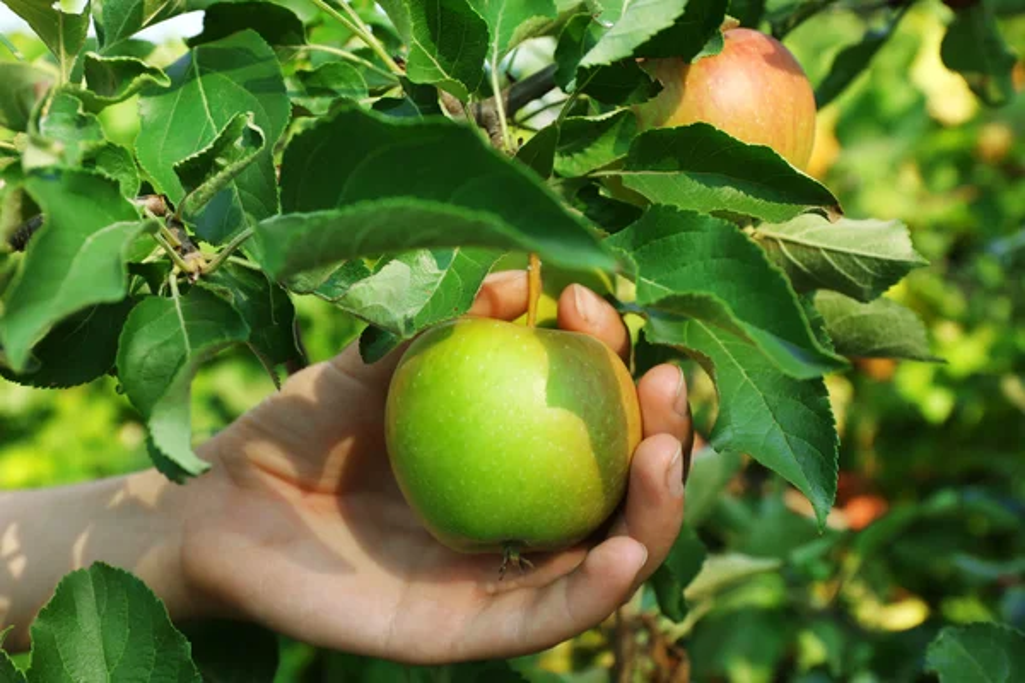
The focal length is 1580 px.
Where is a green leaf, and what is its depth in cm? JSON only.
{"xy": [410, 198], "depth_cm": 42.2}
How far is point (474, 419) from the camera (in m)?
0.563
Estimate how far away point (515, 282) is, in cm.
62.8
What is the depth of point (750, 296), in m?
0.477
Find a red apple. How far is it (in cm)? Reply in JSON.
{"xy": [740, 94], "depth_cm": 59.4}
